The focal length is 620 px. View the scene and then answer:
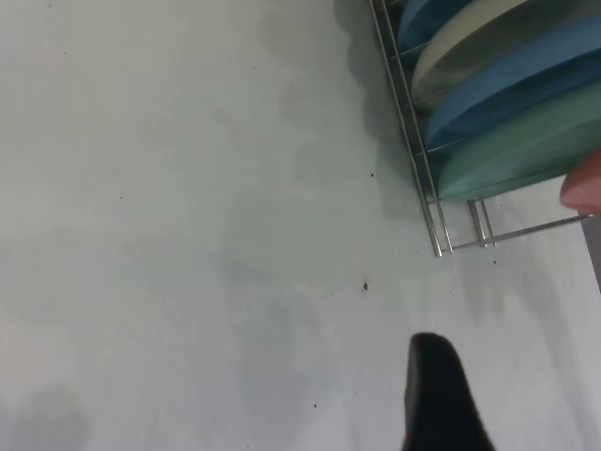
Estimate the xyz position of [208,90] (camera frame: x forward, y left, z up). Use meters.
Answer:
(0.297, 0.043, 0.064)

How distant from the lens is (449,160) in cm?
41.2

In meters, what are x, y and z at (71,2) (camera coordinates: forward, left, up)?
(0.249, 0.089, 0.087)

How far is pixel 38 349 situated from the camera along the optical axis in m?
0.20

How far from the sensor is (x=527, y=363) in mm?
528

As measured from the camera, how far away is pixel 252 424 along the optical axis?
0.27 metres

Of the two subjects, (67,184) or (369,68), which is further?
(369,68)

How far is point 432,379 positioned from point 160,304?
0.16 m

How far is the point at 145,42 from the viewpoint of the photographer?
0.27m

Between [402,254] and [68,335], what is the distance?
0.787 ft

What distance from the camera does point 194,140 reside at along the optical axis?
28.2 cm

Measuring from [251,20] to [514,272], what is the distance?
0.34 metres

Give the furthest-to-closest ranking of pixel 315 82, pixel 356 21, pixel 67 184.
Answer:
pixel 356 21
pixel 315 82
pixel 67 184

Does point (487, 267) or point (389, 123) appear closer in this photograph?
point (389, 123)

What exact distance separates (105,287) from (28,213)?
0.121 ft

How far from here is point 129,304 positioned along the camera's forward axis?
234 mm

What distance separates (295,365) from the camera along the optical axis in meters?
0.30

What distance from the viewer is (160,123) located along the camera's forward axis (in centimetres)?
26.9

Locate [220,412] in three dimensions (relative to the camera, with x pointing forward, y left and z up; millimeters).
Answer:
(256, 33, -77)

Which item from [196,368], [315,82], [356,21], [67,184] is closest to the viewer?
[67,184]

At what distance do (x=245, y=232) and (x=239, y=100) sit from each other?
0.07 meters

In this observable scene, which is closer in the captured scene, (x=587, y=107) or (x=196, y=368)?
(x=196, y=368)

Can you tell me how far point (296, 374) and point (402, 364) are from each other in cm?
9.8
